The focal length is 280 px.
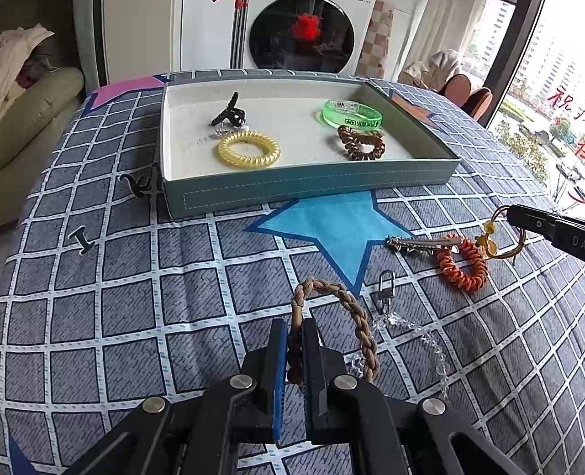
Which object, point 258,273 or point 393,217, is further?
point 393,217

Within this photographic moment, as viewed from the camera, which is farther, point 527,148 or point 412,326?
point 527,148

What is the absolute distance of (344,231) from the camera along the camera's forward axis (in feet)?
0.697

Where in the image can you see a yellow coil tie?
(250, 149)

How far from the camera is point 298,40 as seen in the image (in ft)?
3.530

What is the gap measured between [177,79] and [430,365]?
0.492 m

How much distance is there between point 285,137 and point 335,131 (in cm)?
6.6

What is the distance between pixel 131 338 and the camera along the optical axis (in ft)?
0.447

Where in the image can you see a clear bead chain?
(407, 325)

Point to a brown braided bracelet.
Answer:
(356,321)

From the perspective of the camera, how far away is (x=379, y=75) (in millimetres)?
1337

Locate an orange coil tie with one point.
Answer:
(462, 264)

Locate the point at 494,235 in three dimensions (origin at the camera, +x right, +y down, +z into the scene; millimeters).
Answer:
(218, -6, 248)

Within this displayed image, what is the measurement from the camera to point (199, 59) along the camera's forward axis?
3.580ft

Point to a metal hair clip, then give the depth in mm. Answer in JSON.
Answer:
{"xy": [422, 243], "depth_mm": 206}

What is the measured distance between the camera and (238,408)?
64 millimetres

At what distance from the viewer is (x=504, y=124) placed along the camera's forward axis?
10.335 ft

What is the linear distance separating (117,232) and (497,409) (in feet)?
0.993

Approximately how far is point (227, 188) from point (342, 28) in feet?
4.352

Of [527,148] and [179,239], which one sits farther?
[527,148]

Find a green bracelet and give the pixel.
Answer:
(352,114)

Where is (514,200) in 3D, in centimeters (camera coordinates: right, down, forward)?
(32.1, -6.0, 31.4)

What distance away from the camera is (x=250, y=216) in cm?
20.7
